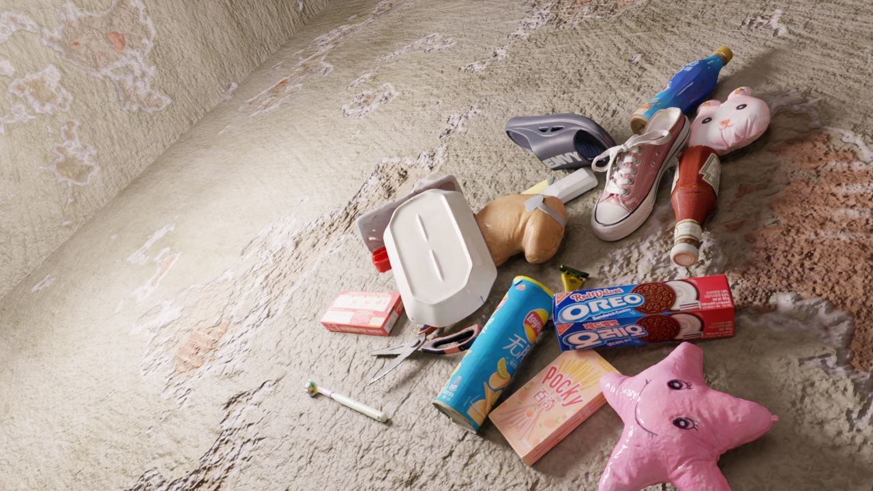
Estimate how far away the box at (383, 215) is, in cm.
110.4
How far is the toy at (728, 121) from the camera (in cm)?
97.4
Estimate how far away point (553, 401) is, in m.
0.760
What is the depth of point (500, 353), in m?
0.801
